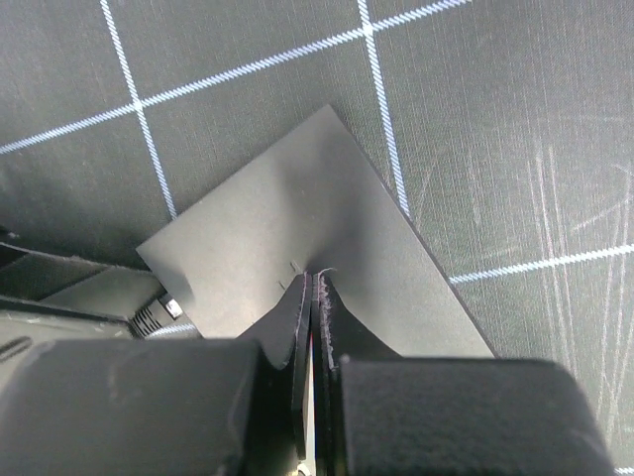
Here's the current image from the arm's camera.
If I'm looking through this camera, how far away is the spot at 53,118? I'd estimate 180 mm.
If I'm looking through this camera, how far away is the spot at 410,238? I'd estimate 145 mm.
If I'm looking through this camera, how far away is the spot at 306,56? I'd estimate 156 mm.
If I'm looking through this camera, how far away is the spot at 64,290? I'd estimate 177 mm.
